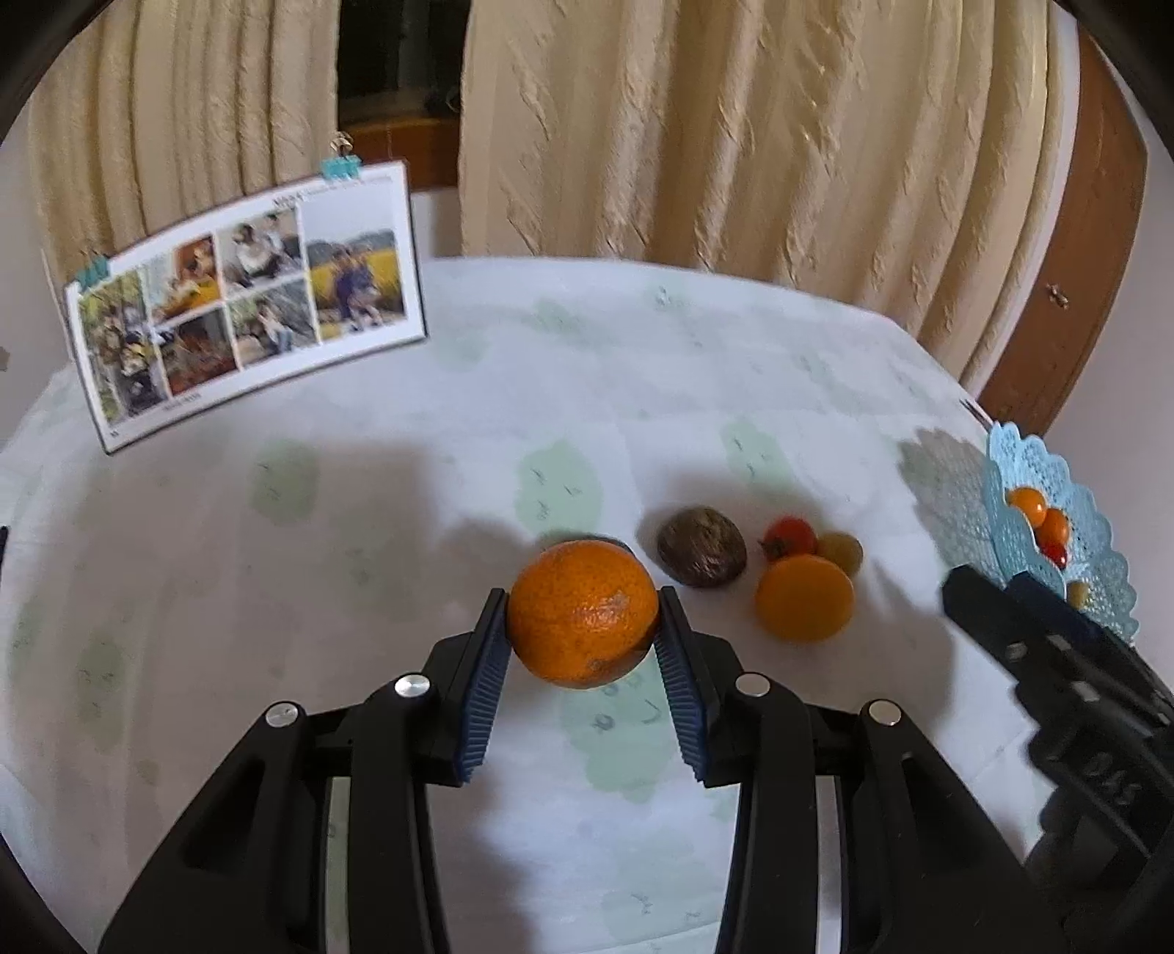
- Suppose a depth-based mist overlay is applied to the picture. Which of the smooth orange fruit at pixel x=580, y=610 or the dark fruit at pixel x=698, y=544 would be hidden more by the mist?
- the dark fruit
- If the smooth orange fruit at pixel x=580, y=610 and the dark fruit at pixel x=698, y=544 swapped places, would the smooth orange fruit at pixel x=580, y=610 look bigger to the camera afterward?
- no
